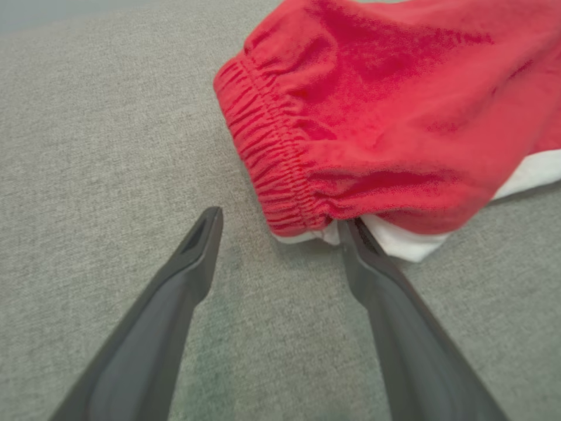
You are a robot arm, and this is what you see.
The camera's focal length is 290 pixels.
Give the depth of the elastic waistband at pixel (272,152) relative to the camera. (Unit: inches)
3.9in
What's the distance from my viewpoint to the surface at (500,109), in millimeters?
125mm
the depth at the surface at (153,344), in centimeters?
6.1cm
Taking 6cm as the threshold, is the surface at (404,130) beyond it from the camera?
yep
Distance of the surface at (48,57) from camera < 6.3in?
nope
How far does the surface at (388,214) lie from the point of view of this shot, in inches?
4.2in
